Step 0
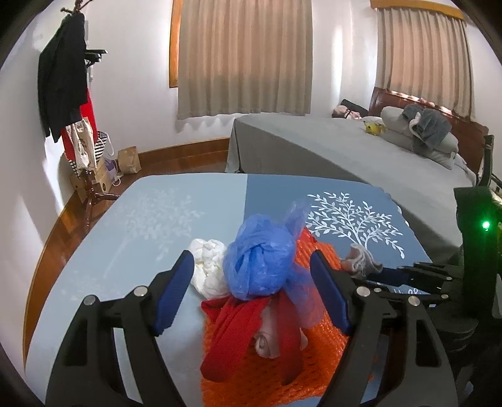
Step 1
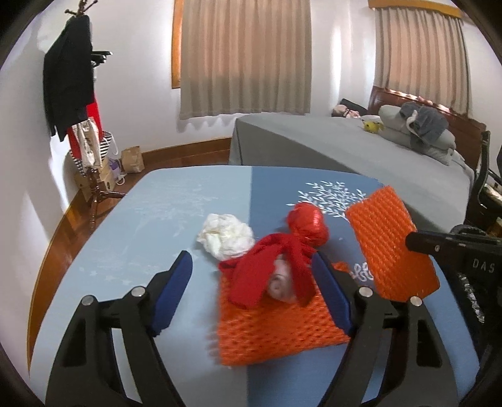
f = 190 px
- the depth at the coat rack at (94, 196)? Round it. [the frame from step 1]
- 105 centimeters.
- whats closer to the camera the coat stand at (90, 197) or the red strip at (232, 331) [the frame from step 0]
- The red strip.
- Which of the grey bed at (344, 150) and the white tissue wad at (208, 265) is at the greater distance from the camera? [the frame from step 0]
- The grey bed.
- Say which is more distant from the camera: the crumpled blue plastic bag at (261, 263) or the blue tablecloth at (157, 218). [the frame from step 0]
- The blue tablecloth.
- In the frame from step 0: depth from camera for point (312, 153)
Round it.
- 83 centimeters.
